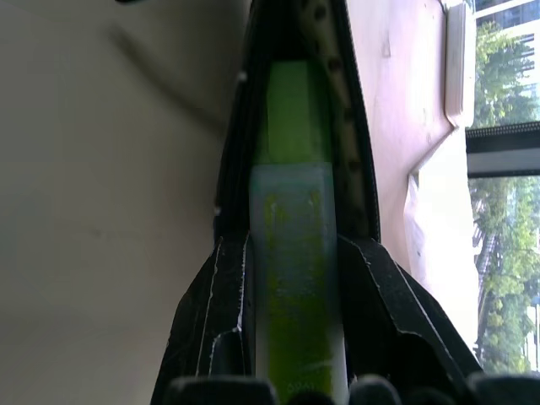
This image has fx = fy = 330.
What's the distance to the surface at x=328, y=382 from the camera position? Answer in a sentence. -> The camera is 8.1 centimetres from the surface at x=328, y=382.
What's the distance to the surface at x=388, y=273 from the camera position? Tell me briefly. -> 6.9 centimetres from the camera.
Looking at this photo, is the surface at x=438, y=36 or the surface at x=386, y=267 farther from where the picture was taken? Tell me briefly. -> The surface at x=438, y=36, I'd say.
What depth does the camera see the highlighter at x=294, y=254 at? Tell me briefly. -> About 8.6 centimetres from the camera.
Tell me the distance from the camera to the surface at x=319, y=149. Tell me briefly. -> 9.2 centimetres from the camera.
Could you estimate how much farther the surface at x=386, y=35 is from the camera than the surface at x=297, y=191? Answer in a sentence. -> The surface at x=386, y=35 is 24.5 centimetres farther back.
